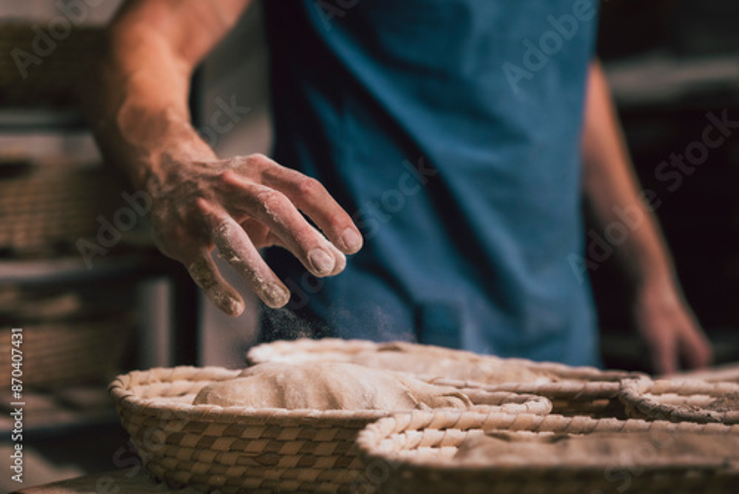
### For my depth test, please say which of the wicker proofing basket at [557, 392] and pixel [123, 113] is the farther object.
Pixel [123, 113].

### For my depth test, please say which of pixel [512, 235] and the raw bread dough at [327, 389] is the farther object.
Pixel [512, 235].

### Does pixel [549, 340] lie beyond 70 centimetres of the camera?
Yes.

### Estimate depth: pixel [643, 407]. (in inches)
42.1 inches.

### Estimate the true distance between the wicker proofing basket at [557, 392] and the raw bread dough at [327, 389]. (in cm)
20.1 centimetres.

